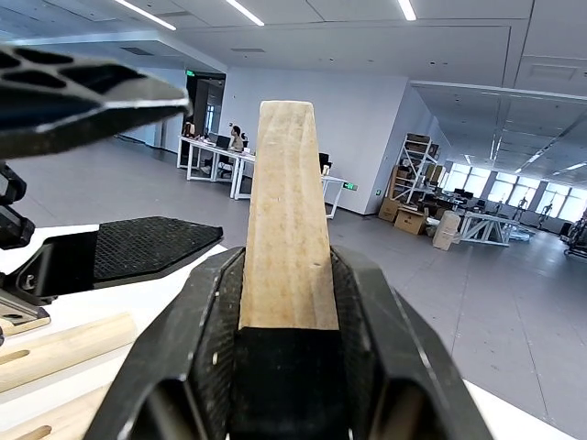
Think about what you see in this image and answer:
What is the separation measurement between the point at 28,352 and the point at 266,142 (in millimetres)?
303

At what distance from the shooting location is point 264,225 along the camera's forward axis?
98mm

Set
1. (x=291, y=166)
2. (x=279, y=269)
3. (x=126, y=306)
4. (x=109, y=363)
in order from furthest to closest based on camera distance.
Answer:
(x=126, y=306)
(x=109, y=363)
(x=291, y=166)
(x=279, y=269)

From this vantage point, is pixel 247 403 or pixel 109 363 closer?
pixel 247 403

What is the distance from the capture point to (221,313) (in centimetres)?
6.6

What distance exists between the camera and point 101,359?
28.6 cm

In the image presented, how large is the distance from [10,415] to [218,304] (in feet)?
0.934

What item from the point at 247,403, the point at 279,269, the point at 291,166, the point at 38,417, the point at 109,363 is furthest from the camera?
the point at 109,363

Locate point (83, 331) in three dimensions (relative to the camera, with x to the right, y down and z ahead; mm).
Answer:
(-213, 97, 289)

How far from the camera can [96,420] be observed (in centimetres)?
4.4

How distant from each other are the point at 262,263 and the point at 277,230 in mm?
14

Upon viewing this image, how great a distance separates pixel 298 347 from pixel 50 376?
0.998ft

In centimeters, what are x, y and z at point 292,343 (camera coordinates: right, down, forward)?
(0.1, 2.9, 7.6)

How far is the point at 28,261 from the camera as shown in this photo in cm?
12.2

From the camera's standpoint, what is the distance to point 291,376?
0.071 meters

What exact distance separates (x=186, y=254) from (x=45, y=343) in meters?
0.255

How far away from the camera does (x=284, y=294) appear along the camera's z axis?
84mm

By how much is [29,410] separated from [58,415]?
2.4 cm

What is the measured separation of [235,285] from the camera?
0.079 m

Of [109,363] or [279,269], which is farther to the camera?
[109,363]

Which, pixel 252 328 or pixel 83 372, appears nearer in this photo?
pixel 252 328

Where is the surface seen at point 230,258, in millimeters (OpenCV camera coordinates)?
(-17, 6, 82)

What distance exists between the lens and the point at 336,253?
0.087 m
